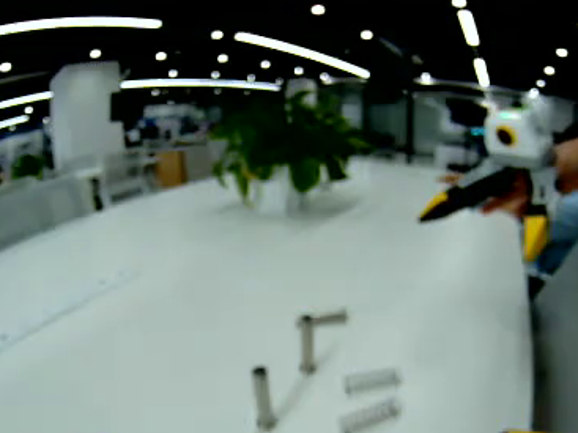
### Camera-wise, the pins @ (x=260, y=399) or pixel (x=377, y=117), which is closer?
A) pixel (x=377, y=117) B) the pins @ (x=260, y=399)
B) the pins @ (x=260, y=399)

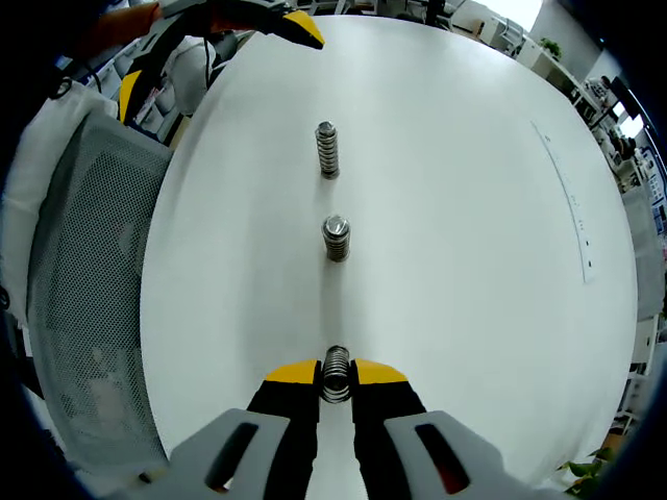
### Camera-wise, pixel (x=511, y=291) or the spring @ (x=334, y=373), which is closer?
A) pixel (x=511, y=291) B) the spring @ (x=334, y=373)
B) the spring @ (x=334, y=373)

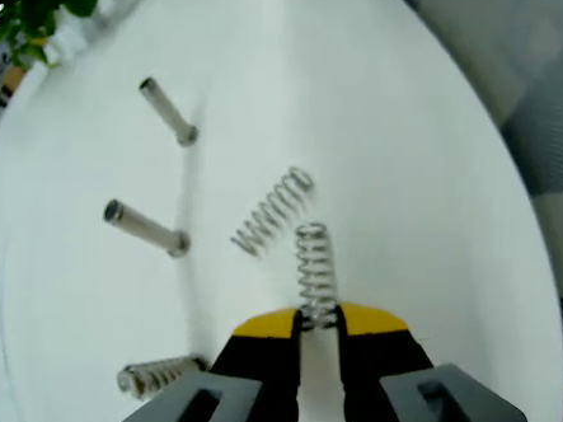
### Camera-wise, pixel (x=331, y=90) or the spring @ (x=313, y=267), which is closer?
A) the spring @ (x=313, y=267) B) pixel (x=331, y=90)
A) the spring @ (x=313, y=267)

